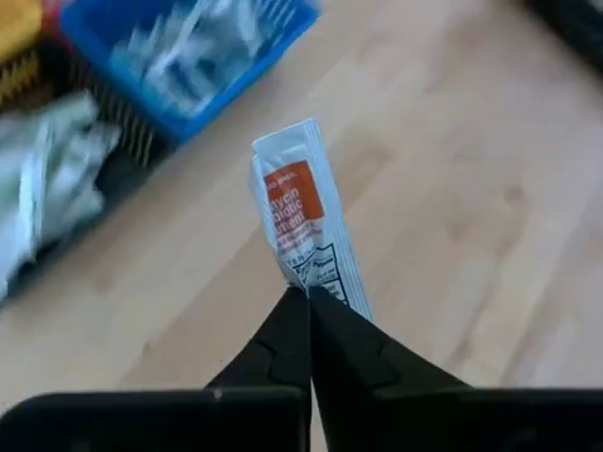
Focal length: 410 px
need distance the small white packet at pixel (293, 201) to the spot at pixel (559, 101)
[a] 32 inches
[b] 19 inches
[c] 53 inches
[b] 19 inches
What is the depth value of the spot at pixel (140, 232)?
[a] 7 inches
[b] 11 inches
[b] 11 inches
Which of these is closer to the viewer: the spot at pixel (43, 305) or the small white packet at pixel (293, 201)?
[a] the spot at pixel (43, 305)
[b] the small white packet at pixel (293, 201)
[b] the small white packet at pixel (293, 201)
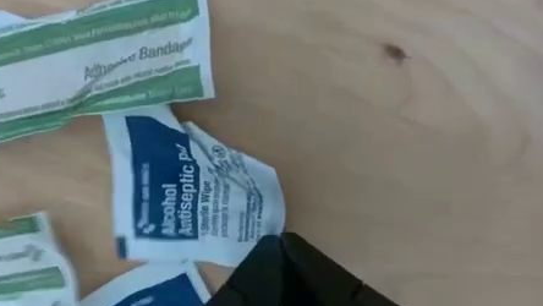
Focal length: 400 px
need distance the spot at pixel (538, 91) to the alcohol antiseptic packet at pixel (192, 191)
In inches, please.
3 inches
What is the depth value of the alcohol antiseptic packet at pixel (192, 191)?
[a] 2 inches
[b] 4 inches
[c] 3 inches
[d] 6 inches
[b] 4 inches
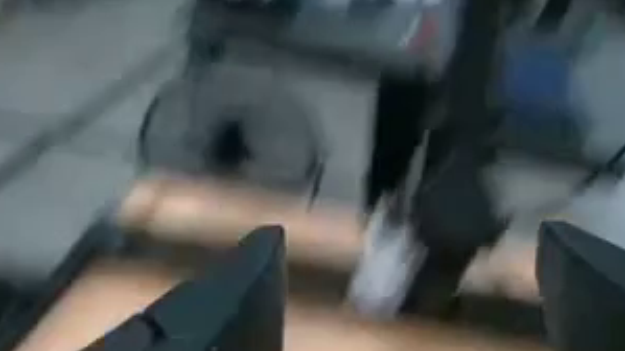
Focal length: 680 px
need distance the spot at pixel (398, 92) to the dark upright post at pixel (454, 103)
[a] 8 inches
[b] 26 inches
[c] 15 inches
[d] 48 inches
[c] 15 inches
What is the depth value of the spot at pixel (348, 47)?
[a] 12 inches
[b] 21 inches
[c] 39 inches
[d] 6 inches
[c] 39 inches
